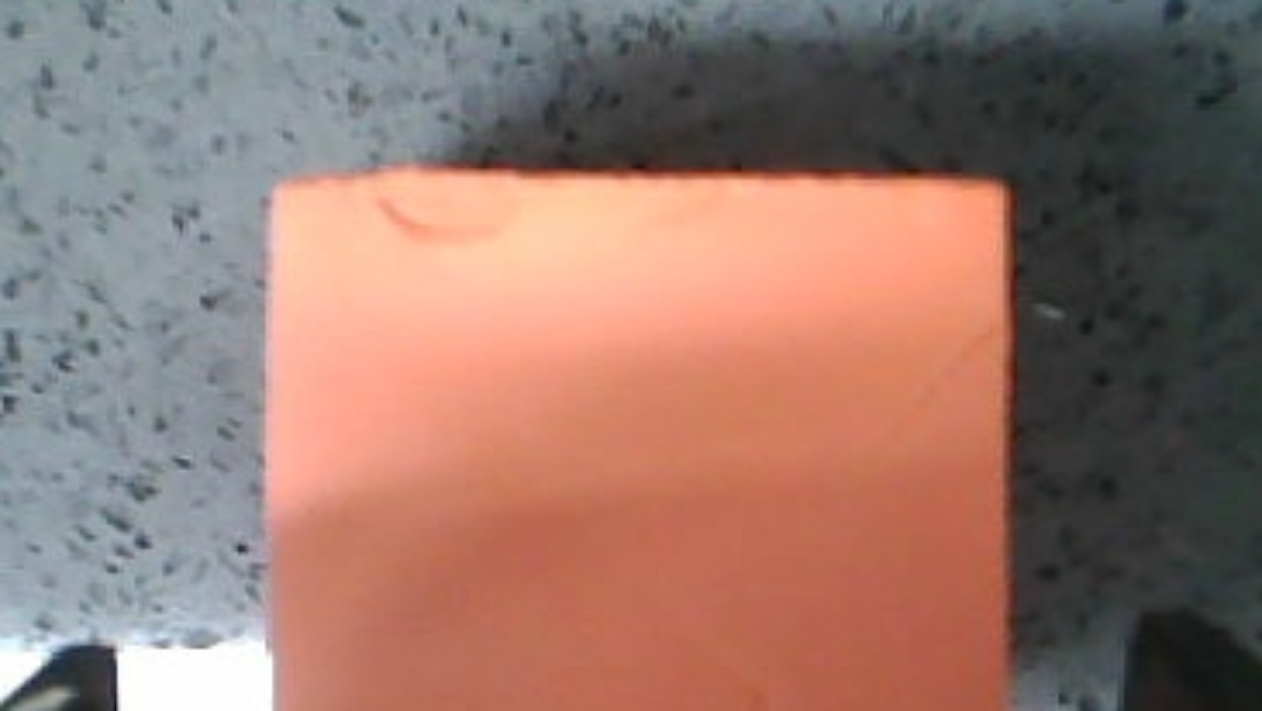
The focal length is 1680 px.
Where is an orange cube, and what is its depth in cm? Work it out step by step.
Location: (636, 453)
Opposite edges: (275, 555), (1006, 562)
Apparent size = √((1006 - 275)² + (562 - 555)²) = 731 px
Actual size ≈ 5.2 cm
Depth = focal length · actual size / apparent size = 1680 · 5.2 / 731 = 12.0 cm
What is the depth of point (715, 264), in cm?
11.9
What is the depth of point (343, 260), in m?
0.12
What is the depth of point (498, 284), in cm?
11.9
